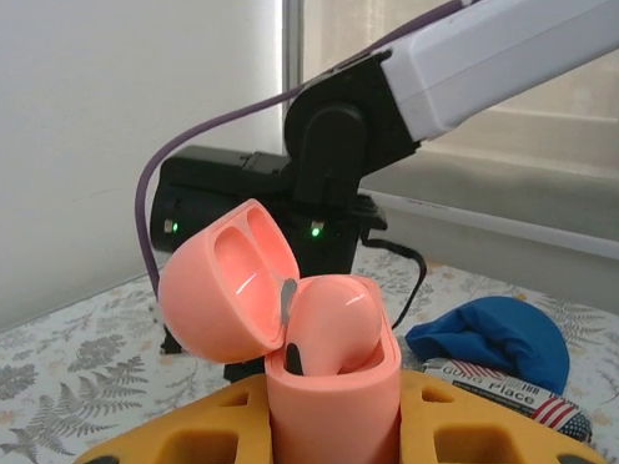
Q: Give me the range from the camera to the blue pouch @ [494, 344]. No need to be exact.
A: Around 21 inches.
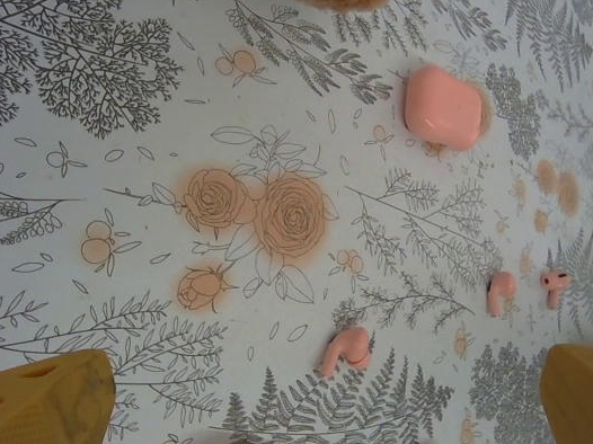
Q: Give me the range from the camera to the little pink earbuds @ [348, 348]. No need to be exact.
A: Around 9 inches.
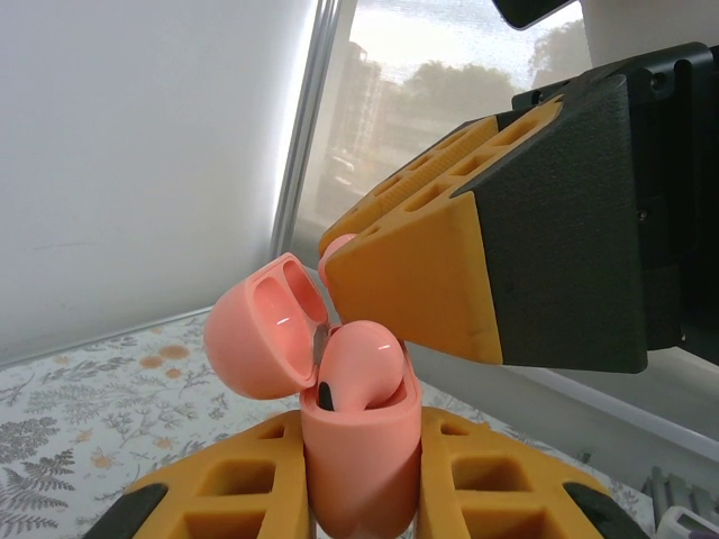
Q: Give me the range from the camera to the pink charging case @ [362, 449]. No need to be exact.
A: Around 3 inches.
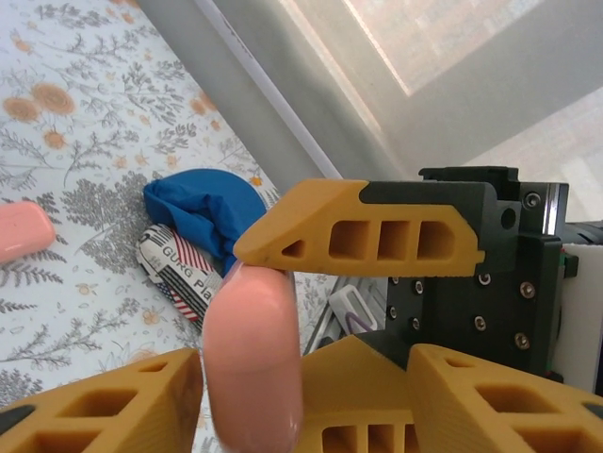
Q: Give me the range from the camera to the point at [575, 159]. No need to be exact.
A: Around 24 inches.
